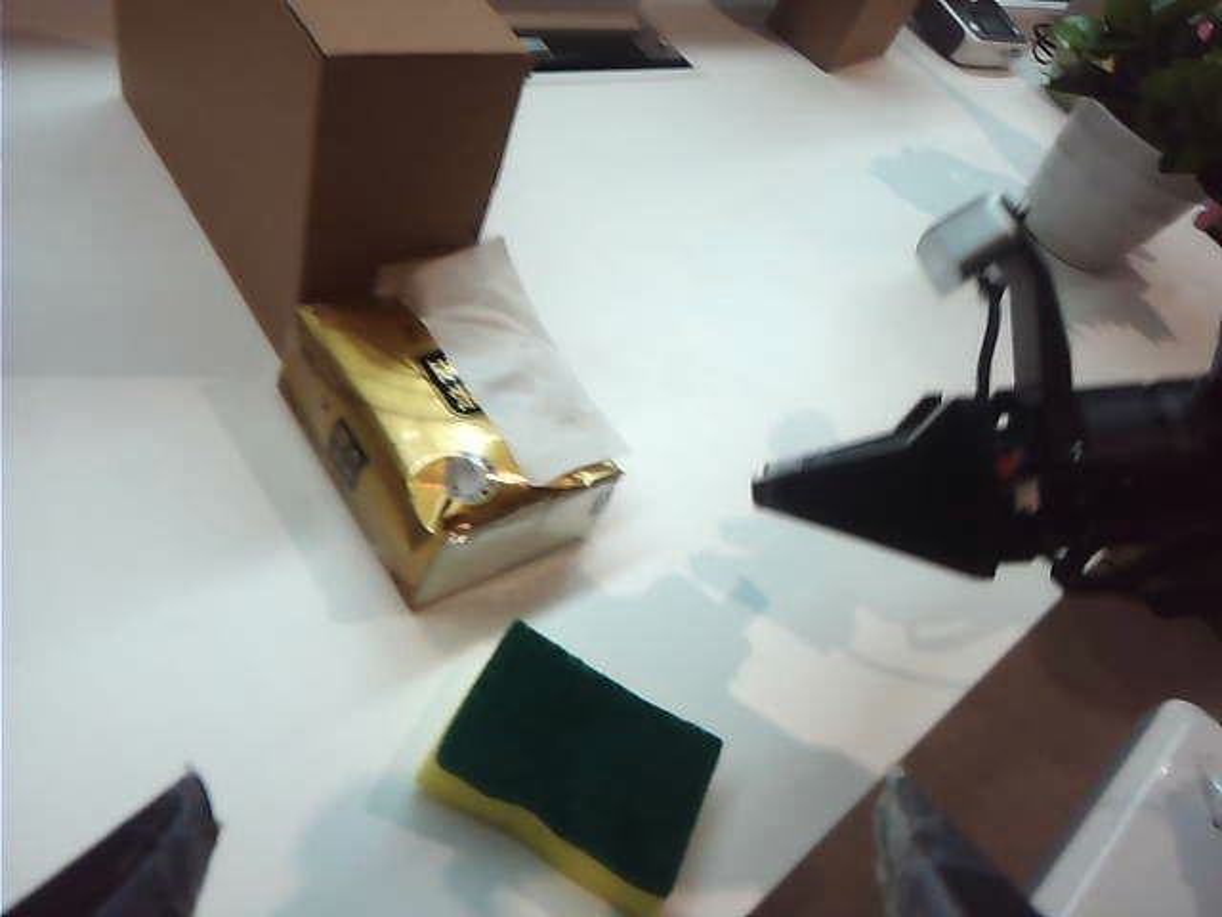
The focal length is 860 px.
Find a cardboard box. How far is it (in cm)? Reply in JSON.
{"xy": [837, 33], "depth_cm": 93.5}
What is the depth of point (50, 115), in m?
0.479
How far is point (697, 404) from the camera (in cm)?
53.2
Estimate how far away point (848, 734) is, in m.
0.423
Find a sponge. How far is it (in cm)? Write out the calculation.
Pixel: (548, 753)
Opposite edges: (464, 700), (690, 836)
Apparent size = √((690 - 464)² + (836 - 700)²) = 264 px
Real size ≈ 9.9 cm
Distance from the camera = focal length · real size / apparent size = 860 · 9.9 / 264 = 32.2 cm
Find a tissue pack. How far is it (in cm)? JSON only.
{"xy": [426, 472], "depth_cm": 35.2}
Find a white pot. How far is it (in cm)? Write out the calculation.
Pixel: (1100, 195)
Opposite edges: (1057, 254), (1146, 142)
Apparent size = √((1146 - 1057)² + (254 - 142)²) = 143 px
Real size ≈ 13.3 cm
Distance from the camera = focal length · real size / apparent size = 860 · 13.3 / 143 = 80.0 cm
